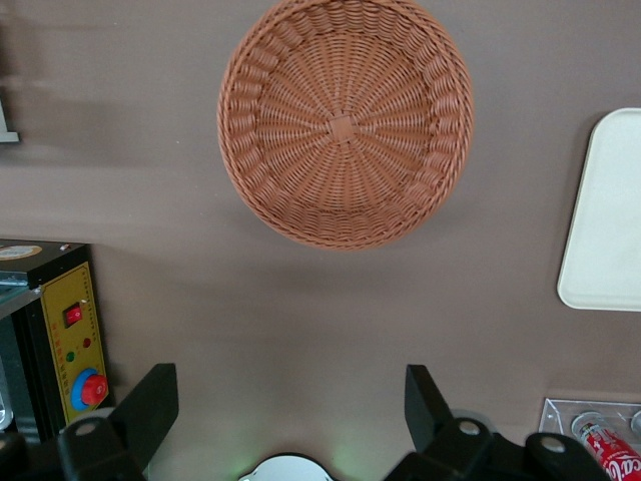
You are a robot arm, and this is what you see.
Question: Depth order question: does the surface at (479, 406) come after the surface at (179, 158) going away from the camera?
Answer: yes

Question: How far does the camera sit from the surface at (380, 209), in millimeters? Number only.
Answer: 505

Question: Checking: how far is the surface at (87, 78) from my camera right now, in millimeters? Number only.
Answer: 496

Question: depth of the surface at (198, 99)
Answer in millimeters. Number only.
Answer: 496

